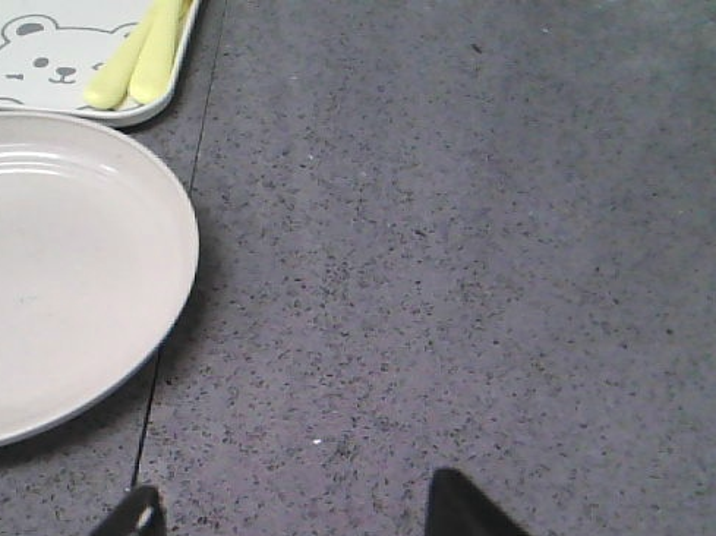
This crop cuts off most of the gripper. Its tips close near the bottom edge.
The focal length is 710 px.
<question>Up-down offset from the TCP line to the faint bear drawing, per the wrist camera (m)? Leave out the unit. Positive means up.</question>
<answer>0.072</answer>
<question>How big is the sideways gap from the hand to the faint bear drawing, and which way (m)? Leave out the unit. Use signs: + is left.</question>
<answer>0.151</answer>
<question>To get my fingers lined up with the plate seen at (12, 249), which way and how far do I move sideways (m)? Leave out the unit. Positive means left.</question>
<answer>0.137</answer>
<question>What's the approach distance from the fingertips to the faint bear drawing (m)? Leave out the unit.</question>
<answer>0.381</answer>
